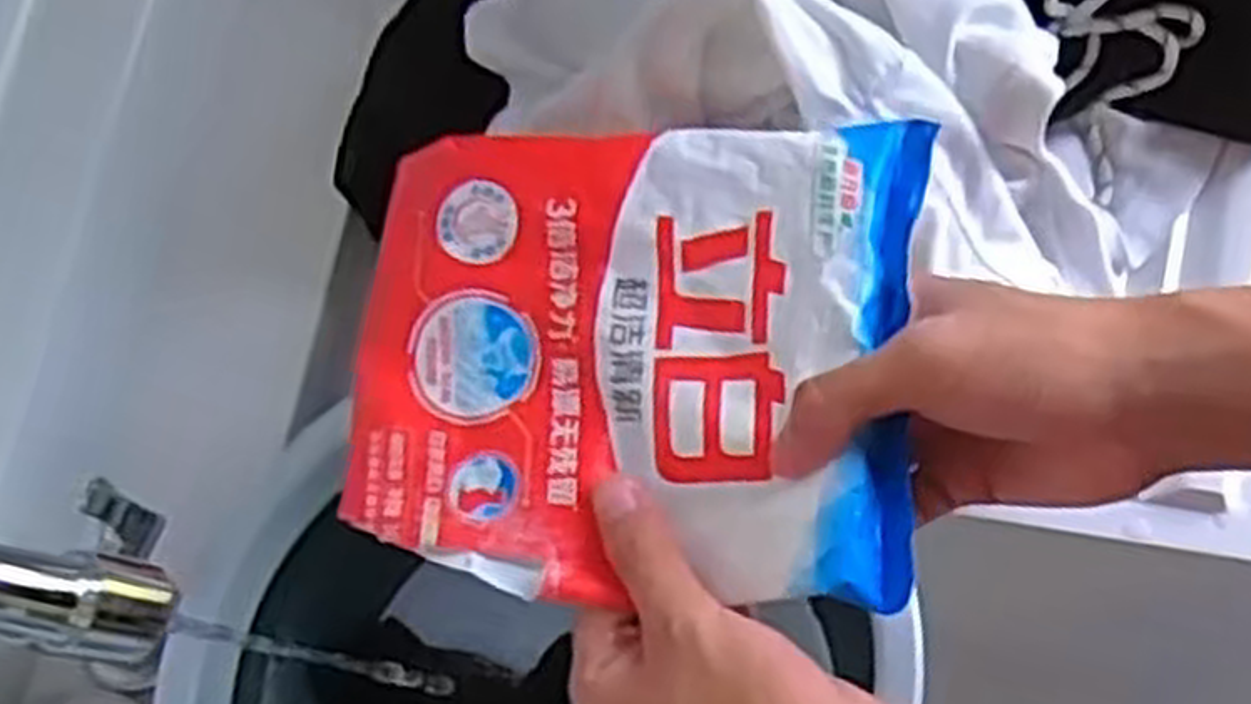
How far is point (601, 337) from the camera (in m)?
0.413
